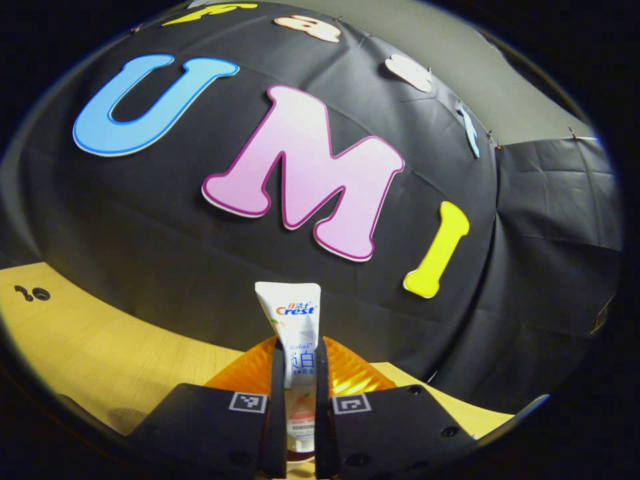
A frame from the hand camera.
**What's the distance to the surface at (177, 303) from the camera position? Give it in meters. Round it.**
0.33 m

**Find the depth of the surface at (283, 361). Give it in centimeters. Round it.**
10 cm

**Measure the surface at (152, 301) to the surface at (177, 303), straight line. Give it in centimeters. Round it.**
6 cm

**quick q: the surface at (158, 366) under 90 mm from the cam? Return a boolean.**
False

